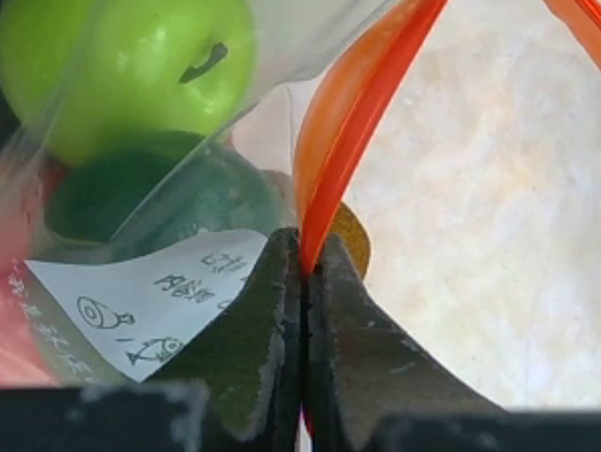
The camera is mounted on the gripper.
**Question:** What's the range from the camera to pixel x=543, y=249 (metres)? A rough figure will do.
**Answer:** 0.46

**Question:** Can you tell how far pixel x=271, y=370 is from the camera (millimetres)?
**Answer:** 87

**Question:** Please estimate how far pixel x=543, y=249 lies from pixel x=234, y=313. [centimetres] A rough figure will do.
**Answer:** 39

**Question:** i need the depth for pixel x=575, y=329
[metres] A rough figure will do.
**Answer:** 0.47

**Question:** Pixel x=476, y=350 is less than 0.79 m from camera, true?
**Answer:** yes

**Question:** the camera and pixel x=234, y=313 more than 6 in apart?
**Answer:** no

